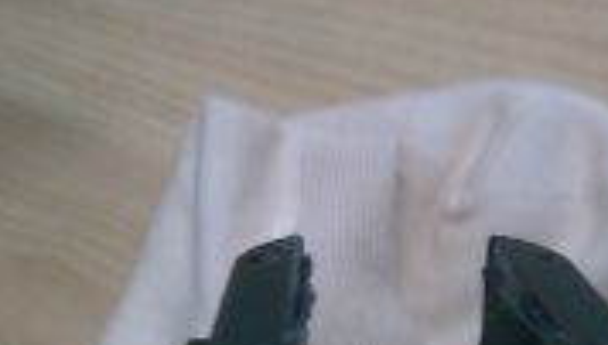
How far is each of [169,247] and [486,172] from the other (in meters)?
0.063

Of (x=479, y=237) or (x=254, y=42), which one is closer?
(x=479, y=237)

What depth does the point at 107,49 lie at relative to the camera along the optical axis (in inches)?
8.61

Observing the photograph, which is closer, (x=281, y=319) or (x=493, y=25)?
(x=281, y=319)

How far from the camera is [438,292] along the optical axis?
0.113m

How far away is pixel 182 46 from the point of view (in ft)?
0.686

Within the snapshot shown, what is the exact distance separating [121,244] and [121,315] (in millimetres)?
30

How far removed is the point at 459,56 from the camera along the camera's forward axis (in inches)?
6.92

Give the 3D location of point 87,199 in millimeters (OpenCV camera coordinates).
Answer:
(-52, 7, 182)

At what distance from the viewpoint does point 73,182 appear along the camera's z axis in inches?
7.37

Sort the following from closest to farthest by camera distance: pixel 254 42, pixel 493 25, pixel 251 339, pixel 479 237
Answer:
pixel 251 339
pixel 479 237
pixel 493 25
pixel 254 42

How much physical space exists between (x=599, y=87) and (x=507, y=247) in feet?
0.272

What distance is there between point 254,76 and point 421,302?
0.312 ft

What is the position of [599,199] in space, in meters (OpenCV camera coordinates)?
(0.051, 0.005, 0.126)

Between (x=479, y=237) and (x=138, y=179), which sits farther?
(x=138, y=179)

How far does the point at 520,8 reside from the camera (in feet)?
0.591

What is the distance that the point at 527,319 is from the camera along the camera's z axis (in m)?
0.076

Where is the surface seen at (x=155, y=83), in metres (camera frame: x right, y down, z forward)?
(-0.039, -0.023, 0.202)

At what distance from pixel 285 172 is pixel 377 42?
0.223ft

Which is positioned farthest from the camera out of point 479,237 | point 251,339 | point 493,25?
point 493,25

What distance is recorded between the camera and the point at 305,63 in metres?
0.190

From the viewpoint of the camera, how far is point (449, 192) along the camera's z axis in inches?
5.11

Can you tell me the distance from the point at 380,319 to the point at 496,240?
23mm
